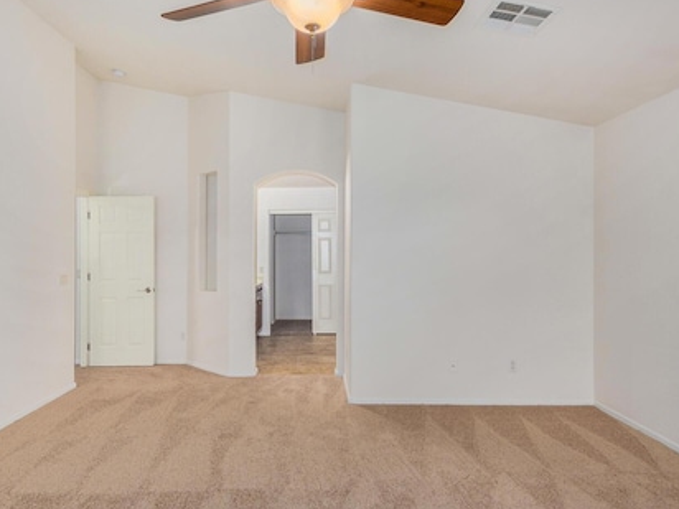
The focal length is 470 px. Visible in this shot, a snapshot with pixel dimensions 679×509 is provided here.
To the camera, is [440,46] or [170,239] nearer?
[440,46]

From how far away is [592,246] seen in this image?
14.5 feet

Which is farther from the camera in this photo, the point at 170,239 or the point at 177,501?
the point at 170,239

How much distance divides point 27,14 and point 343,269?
3.79 metres

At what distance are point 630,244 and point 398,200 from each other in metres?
1.85

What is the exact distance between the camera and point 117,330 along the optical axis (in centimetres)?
534

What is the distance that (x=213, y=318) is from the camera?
17.1 feet

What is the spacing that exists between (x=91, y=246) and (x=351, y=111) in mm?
3435

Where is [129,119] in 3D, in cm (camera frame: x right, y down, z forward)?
(-255, -163, 546)

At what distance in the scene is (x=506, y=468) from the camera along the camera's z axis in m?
3.04

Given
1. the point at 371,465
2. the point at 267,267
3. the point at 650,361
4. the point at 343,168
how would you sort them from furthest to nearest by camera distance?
the point at 267,267 > the point at 343,168 > the point at 650,361 > the point at 371,465

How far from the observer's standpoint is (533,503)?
2618 mm

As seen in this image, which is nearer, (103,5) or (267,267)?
(103,5)

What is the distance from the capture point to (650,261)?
3674 millimetres

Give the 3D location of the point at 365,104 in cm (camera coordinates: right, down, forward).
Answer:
(21, -136, 432)

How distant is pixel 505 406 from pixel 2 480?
12.8 feet

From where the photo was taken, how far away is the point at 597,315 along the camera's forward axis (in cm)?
437

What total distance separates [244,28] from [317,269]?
4704 mm

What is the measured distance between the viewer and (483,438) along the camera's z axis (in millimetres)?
3528

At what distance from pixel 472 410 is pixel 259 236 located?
4.76 metres

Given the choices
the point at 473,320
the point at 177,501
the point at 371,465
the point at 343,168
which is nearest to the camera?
the point at 177,501

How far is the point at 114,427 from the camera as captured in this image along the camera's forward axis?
11.3 ft

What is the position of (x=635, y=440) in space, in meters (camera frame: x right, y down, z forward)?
(2.13, 1.35, 3.58)
